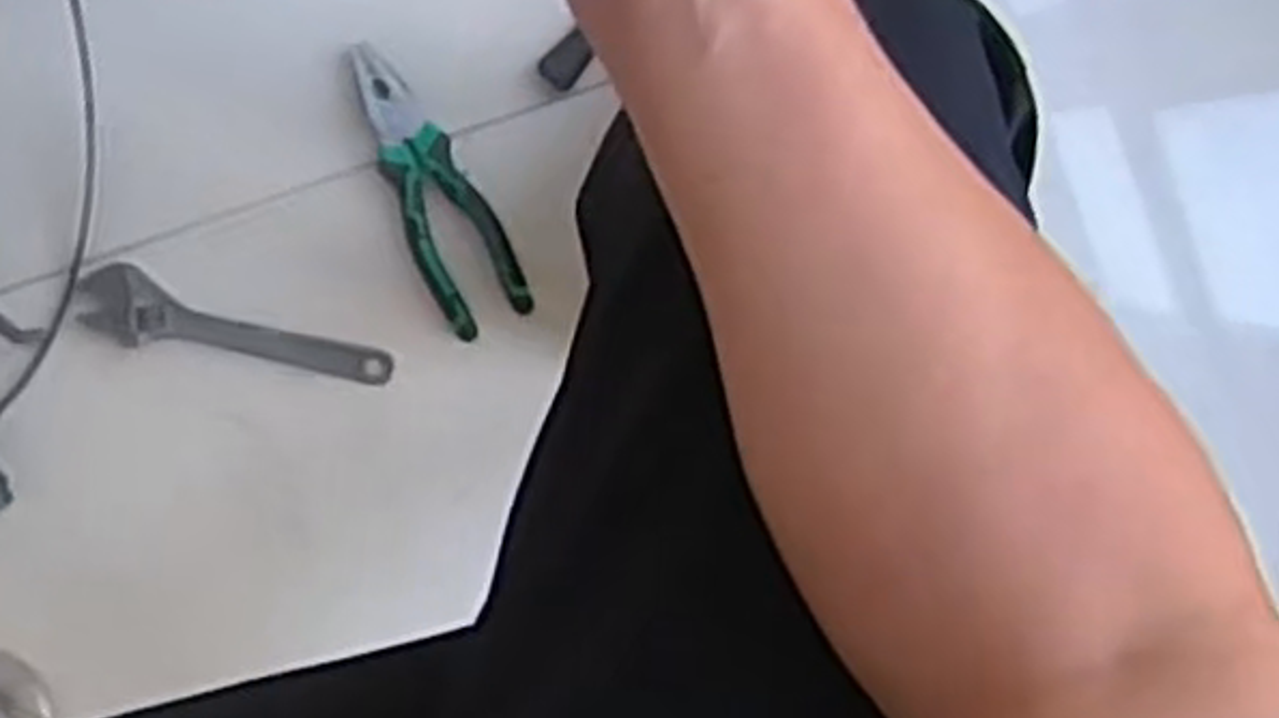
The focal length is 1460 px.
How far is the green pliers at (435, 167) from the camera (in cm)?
91.2
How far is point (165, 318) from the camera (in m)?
0.903
